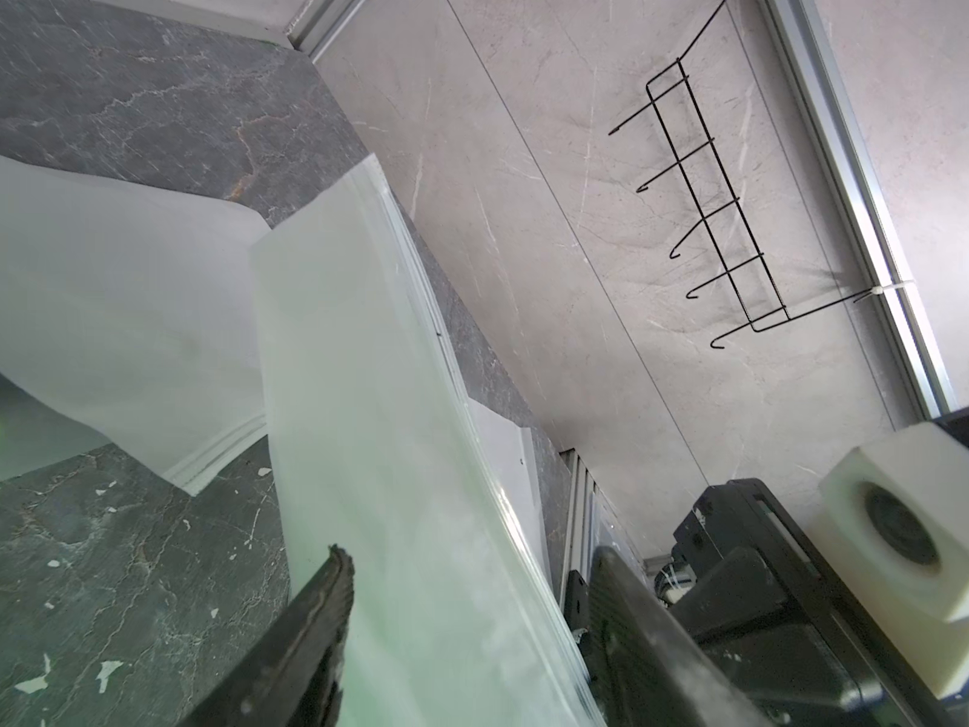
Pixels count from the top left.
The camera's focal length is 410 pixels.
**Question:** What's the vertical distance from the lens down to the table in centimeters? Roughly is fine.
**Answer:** 27 cm.

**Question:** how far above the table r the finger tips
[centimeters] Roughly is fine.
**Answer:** 21 cm.

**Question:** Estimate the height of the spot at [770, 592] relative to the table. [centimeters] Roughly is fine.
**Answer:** 26 cm.

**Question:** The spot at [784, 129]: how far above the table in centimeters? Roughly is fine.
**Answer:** 44 cm.

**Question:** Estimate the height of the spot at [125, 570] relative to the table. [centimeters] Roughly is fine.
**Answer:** 0 cm.

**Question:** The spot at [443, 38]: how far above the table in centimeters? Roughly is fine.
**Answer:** 15 cm.

